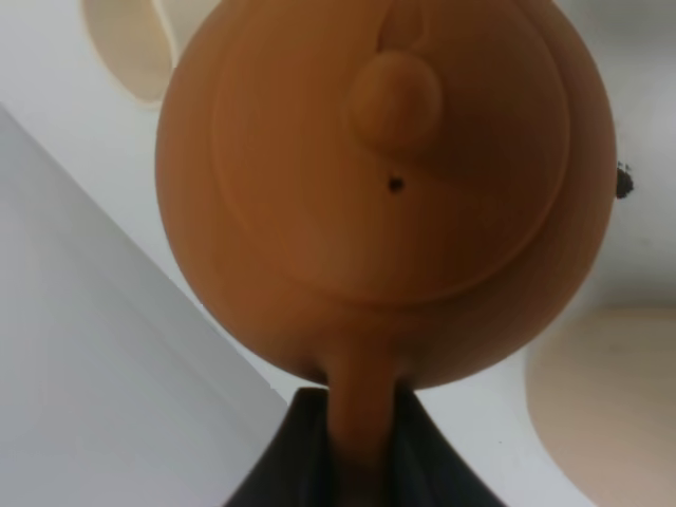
the surface at <556, 105> camera depth (m): 0.096
the teapot @ <391, 190> depth (from camera) (m): 0.089
distance the teapot @ <391, 190> to the surface at <77, 34> (m): 0.299
depth at the surface at <461, 413> (m): 0.308
the surface at <125, 424> depth (from camera) (m): 0.414
distance to the surface at <25, 66> minus distance to the surface at <77, 34> (m): 0.054
